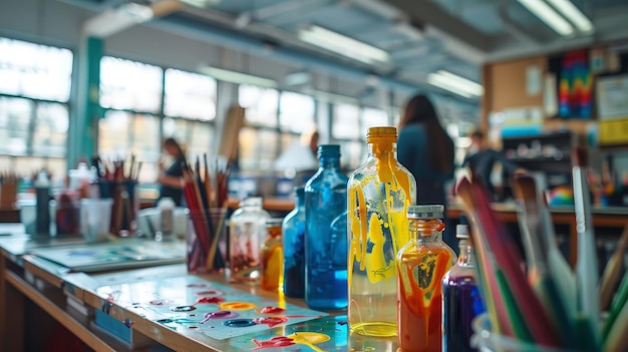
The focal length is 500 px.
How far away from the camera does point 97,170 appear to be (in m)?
1.81

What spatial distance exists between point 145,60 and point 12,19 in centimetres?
178

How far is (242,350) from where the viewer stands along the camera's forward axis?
0.62 meters

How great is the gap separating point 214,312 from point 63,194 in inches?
54.9

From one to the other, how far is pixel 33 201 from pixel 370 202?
1733 mm

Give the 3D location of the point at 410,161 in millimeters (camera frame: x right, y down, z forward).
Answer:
(457, -66, 2342)

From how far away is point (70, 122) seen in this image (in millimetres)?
6855

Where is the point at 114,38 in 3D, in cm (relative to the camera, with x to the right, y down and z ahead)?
(-283, -195, 705)

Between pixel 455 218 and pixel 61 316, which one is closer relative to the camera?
pixel 61 316

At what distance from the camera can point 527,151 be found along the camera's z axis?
6.50m

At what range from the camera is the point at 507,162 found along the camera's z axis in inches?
139

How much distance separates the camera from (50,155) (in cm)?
682

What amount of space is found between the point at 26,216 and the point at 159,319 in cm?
143

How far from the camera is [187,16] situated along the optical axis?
5.71 metres

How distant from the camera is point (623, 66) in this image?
589 cm

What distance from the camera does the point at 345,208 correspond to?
88 centimetres

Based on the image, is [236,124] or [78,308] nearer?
[78,308]

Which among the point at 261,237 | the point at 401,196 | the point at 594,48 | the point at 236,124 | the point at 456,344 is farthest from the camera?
the point at 594,48

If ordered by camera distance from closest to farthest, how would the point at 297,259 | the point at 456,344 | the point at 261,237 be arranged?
the point at 456,344, the point at 297,259, the point at 261,237

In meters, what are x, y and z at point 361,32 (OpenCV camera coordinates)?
(0.73, -2.19, 7.58)

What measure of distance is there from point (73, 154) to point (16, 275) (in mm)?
5865

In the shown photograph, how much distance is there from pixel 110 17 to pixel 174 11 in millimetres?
1214

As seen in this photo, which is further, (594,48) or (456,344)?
(594,48)
